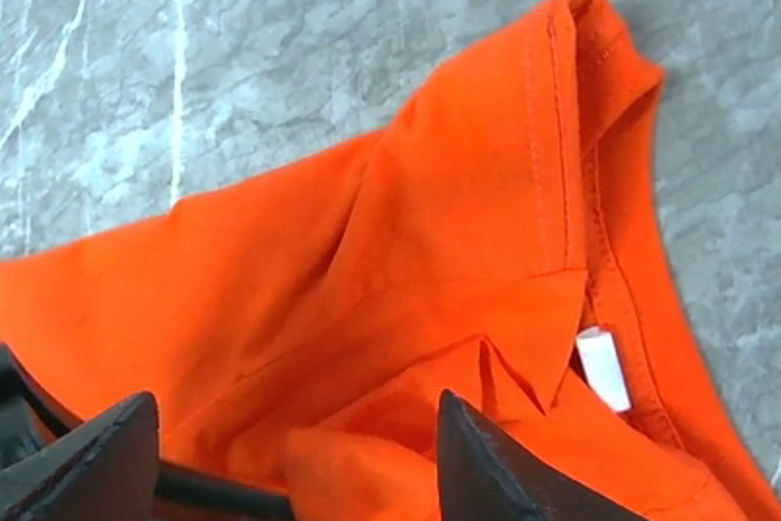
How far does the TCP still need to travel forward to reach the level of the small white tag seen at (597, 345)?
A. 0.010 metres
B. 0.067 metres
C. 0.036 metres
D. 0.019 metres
B.
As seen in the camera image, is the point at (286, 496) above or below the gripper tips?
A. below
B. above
A.
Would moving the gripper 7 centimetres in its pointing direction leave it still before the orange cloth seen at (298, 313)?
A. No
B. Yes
B.
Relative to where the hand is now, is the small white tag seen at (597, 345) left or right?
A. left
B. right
B.
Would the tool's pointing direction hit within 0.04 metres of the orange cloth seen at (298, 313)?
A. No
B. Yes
A.
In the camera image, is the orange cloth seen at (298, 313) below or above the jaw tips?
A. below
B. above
B.
